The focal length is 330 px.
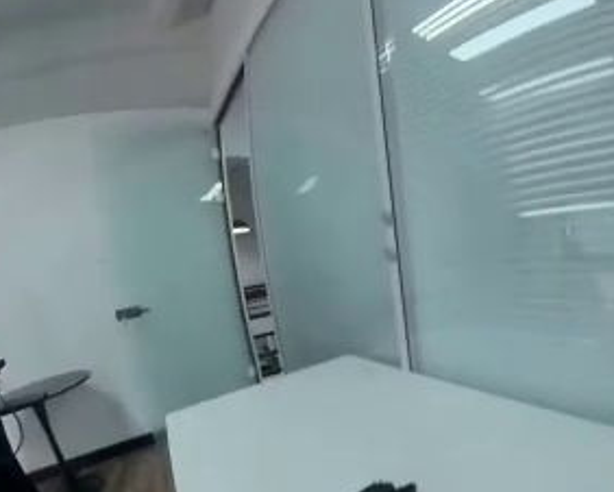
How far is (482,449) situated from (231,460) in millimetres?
424

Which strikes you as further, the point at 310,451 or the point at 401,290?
the point at 401,290

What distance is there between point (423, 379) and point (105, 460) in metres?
2.534

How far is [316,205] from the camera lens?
1.246 m

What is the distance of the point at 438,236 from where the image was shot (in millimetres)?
723

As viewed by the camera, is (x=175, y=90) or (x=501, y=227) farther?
(x=175, y=90)

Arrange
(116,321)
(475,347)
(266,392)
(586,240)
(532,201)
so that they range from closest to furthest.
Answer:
(586,240) < (532,201) < (475,347) < (266,392) < (116,321)

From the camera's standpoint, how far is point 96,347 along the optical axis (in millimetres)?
2153

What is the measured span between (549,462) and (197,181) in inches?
107.16

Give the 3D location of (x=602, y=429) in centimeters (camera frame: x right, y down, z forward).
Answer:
(42.4, 24.4, 29.8)

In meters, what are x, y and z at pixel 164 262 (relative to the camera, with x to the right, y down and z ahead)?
(-1.025, 0.082, 2.436)

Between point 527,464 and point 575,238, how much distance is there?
37.8 cm

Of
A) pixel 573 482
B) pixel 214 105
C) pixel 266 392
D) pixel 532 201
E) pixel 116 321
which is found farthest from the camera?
pixel 214 105

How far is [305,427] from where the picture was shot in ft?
1.854

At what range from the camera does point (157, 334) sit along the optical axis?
2323 millimetres

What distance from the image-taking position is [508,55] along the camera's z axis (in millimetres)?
553

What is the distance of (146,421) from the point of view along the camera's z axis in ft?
7.117

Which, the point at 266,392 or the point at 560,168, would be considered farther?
the point at 266,392

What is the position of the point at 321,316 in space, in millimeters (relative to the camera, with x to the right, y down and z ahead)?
(50, 274, 1293)

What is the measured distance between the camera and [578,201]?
0.438 m

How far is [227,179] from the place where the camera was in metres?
2.726

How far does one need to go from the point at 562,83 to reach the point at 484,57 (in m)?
0.186

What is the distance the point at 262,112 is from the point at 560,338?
5.419ft
